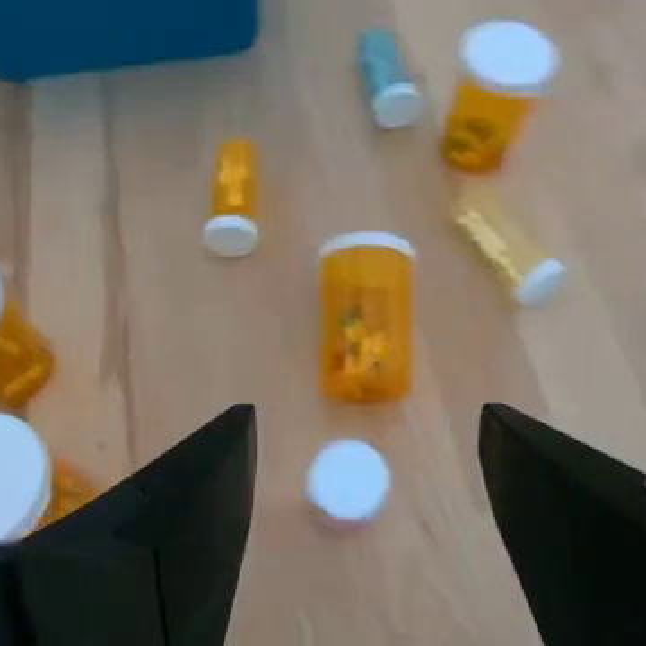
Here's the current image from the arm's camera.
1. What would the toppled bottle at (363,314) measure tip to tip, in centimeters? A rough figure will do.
7 cm.
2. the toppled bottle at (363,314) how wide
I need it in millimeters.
40 mm.
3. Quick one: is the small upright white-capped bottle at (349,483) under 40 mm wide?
Yes.
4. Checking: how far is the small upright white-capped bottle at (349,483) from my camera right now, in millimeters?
190 mm.
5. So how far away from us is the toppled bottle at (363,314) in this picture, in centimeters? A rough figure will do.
25 cm.
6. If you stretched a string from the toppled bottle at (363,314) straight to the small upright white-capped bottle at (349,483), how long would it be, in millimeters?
85 mm.
